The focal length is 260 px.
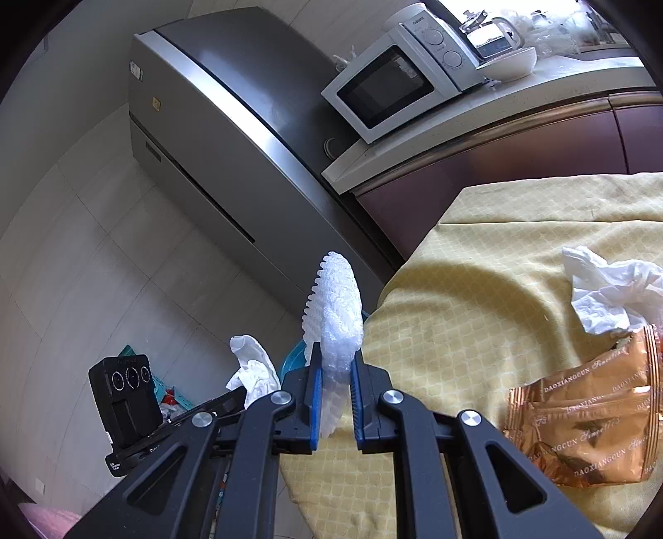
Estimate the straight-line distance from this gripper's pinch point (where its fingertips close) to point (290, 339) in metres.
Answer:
1.551

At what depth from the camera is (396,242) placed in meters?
0.772

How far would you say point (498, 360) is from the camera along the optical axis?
153 millimetres

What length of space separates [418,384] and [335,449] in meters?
0.095

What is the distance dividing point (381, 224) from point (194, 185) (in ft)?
2.710

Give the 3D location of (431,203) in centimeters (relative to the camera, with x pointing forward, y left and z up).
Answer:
(58.2, -24.5, 20.9)

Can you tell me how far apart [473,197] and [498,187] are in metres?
0.041

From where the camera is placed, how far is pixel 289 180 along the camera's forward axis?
0.651 m

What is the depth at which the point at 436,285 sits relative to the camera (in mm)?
249

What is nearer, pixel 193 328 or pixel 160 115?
pixel 160 115

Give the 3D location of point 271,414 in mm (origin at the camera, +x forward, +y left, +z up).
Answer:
(67, 18, -38)

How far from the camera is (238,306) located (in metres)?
1.449

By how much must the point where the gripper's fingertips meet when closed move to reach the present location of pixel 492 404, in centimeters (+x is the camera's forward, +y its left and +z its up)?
(0.3, -10.4, -4.1)

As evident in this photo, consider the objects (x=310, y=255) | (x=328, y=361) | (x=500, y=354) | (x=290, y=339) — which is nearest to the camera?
(x=328, y=361)

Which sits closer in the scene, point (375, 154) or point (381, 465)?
point (381, 465)

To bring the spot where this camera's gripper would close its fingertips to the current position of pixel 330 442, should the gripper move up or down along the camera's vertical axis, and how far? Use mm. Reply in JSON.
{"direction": "down", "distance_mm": 107}

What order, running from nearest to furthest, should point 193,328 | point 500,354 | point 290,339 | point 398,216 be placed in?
point 500,354, point 398,216, point 193,328, point 290,339

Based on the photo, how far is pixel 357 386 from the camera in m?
0.081

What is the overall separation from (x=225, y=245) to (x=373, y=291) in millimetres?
883

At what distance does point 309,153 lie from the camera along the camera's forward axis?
0.689 metres

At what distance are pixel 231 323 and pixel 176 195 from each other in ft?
2.653

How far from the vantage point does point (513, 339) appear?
0.502ft

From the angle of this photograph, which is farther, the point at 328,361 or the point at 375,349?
the point at 375,349

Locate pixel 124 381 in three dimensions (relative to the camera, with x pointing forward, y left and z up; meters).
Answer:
(0.173, 0.204, -0.092)

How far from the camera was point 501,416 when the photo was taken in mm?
121

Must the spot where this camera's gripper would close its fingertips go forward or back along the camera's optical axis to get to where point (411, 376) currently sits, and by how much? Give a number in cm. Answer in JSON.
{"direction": "forward", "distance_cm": 7.1}

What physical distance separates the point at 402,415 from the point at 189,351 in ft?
4.906
